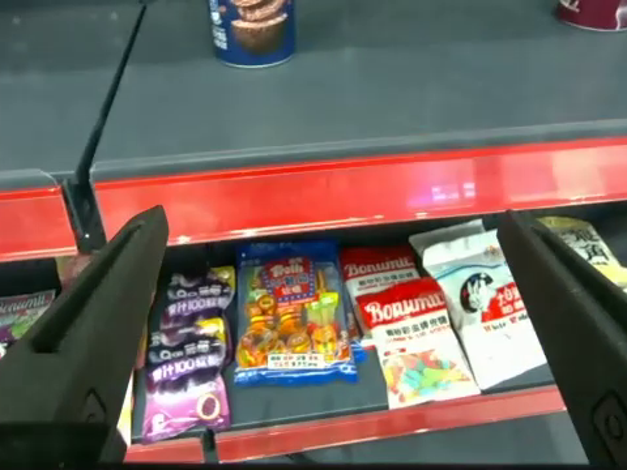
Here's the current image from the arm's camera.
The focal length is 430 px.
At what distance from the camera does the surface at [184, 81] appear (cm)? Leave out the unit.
31

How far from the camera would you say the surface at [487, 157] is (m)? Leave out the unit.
0.26

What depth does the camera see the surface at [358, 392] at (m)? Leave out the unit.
0.55

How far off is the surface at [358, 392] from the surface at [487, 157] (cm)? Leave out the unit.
39

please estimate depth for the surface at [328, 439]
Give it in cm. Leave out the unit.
54

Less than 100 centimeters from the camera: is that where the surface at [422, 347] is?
yes

